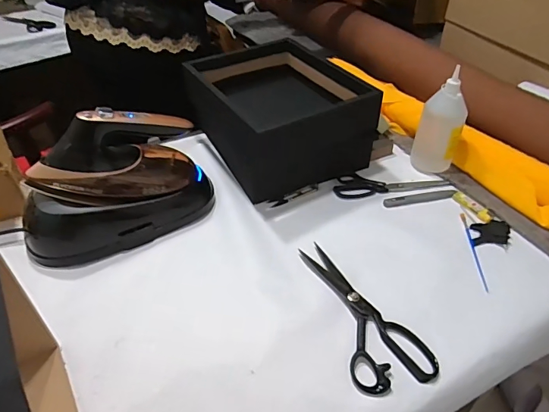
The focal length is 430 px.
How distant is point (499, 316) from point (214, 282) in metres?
0.399

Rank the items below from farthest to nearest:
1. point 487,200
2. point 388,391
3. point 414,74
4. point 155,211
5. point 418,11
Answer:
1. point 418,11
2. point 414,74
3. point 487,200
4. point 155,211
5. point 388,391

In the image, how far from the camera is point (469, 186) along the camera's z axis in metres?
0.802

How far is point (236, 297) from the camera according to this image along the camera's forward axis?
24.08 inches

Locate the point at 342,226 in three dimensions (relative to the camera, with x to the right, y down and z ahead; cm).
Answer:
(11.3, 3.3, 71.5)

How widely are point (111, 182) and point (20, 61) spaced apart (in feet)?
3.634

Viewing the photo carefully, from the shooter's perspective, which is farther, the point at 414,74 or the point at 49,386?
the point at 414,74

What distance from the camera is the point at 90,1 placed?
0.956m

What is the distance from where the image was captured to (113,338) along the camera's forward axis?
0.568 metres

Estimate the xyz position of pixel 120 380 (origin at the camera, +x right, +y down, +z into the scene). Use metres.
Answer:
(-0.188, 0.214, 0.525)

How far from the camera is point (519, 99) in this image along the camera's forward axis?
0.875 m

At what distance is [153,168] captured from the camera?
2.301ft

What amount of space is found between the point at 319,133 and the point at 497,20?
25.60 inches

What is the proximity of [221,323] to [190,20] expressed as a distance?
28.84 inches

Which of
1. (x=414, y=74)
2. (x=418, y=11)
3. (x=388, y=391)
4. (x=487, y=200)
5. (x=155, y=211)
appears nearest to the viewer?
(x=388, y=391)

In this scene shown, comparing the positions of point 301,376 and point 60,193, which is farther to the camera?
point 60,193

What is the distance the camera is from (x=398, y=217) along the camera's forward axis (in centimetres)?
73.9

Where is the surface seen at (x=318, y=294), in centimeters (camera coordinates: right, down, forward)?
(6.3, 12.6, 60.8)

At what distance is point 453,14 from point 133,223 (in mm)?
1026

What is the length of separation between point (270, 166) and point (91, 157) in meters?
0.292

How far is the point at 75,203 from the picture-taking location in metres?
0.646

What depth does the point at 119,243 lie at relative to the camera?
0.677 m
